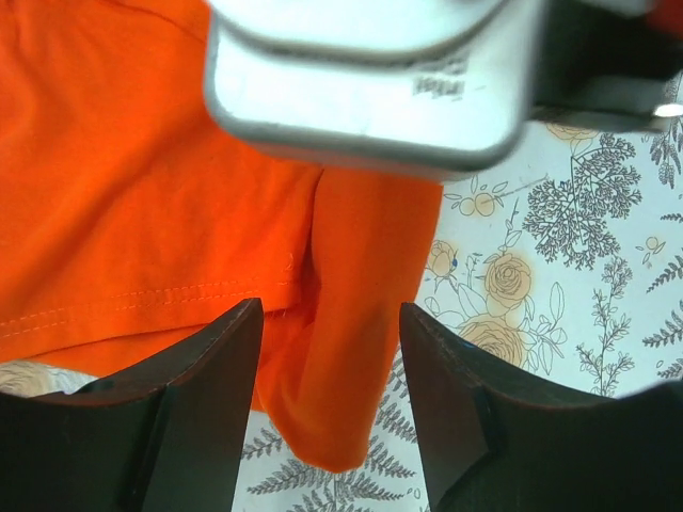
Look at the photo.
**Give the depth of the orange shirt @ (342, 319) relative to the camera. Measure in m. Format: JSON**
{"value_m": 0.165}

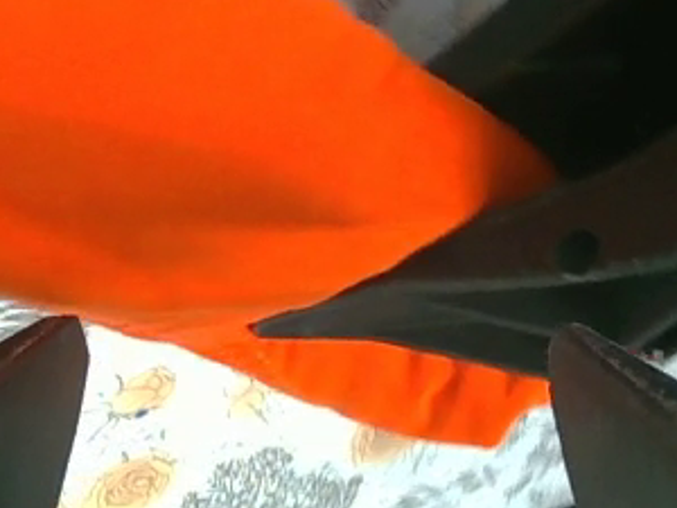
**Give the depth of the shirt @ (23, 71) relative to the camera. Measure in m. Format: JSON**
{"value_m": 0.118}

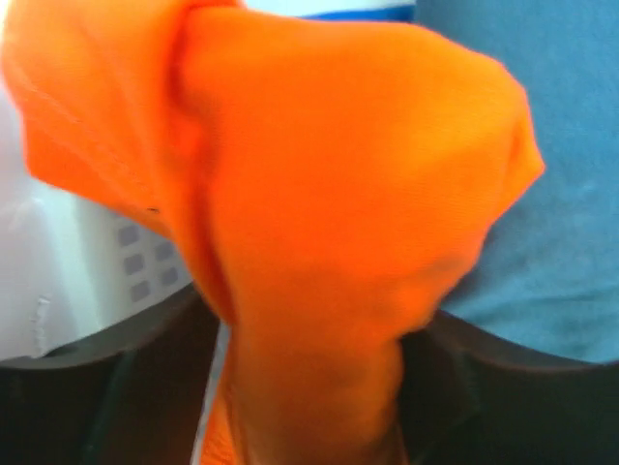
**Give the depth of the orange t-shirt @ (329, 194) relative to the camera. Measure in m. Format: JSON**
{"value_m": 0.072}

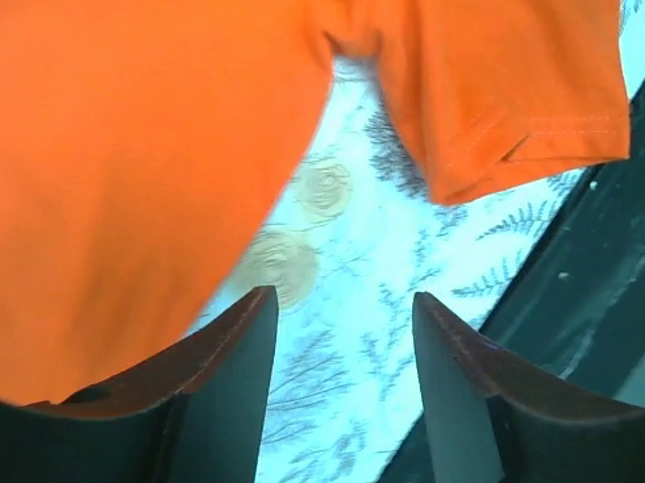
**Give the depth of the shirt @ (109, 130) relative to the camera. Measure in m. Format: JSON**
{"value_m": 0.185}

